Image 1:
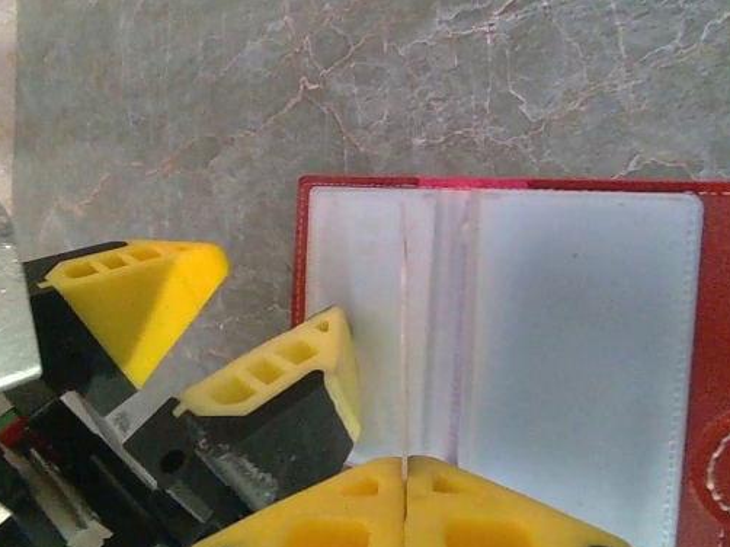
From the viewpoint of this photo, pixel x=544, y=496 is 0.144m away.
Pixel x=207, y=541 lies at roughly 0.069m from the camera.
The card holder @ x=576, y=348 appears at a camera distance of 0.137m.
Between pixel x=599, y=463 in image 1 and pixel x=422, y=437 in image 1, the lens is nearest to pixel x=599, y=463 in image 1.
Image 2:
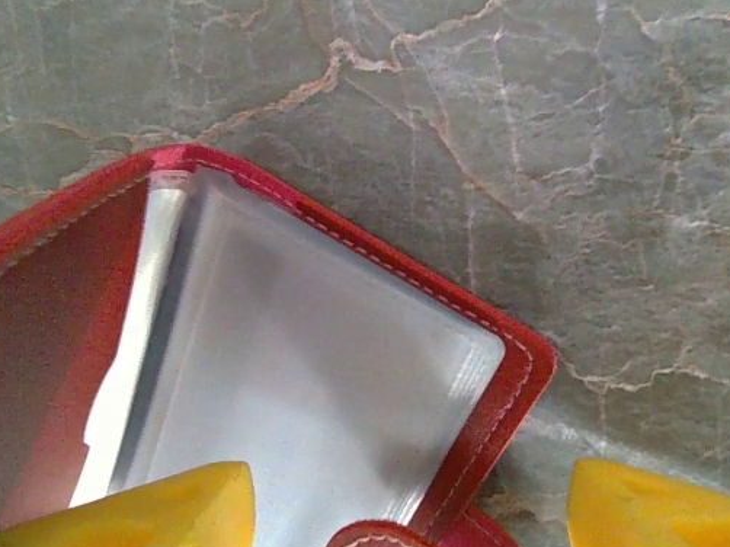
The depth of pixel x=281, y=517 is 0.128m.
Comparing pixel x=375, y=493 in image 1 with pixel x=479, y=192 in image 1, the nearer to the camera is pixel x=375, y=493 in image 1.
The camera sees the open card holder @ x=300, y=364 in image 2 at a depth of 0.118m.
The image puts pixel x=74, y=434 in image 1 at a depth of 0.157m.
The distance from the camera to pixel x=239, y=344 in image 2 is 0.121m.
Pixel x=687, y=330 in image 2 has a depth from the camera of 0.092m.
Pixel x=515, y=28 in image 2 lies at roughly 0.091m from the camera.
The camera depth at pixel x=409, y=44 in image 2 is 0.099m.
